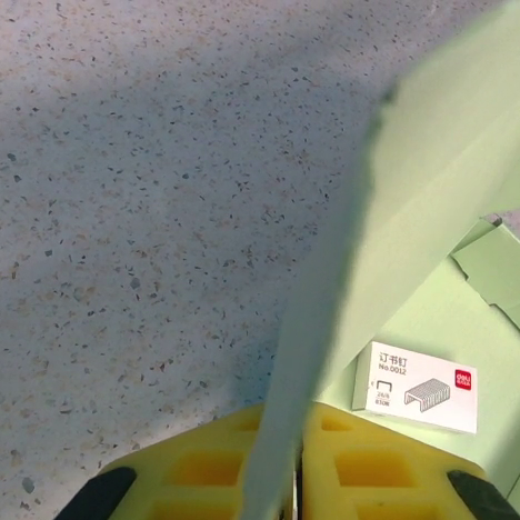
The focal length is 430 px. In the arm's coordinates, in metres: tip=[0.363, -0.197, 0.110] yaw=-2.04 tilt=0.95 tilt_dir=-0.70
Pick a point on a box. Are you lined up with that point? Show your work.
Box: at (407, 383)
Spot straight below the gripper: (220, 446)
Offset right in the image ≈ 0.078 m
Offset up in the image ≈ 0.026 m
Image right, in the arm's axes = (cos(yaw), sin(yaw)) = (cos(-2.04), sin(-2.04)) = (-0.452, -0.892)
Image up, in the arm's axes = (-sin(yaw), cos(yaw)) = (0.892, -0.452)
Move = offset right * image right + offset up * image up = 0.078 * (-0.452, -0.892) + 0.026 * (0.892, -0.452) = (-0.012, -0.081) m
Target = tip + move = (0.363, -0.197) + (-0.012, -0.081) = (0.351, -0.278) m
Distance to move = sqrt((-0.012)^2 + (-0.081)^2) = 0.082 m
Lined up (within 0.02 m)? 0.082 >= 0.02, so no
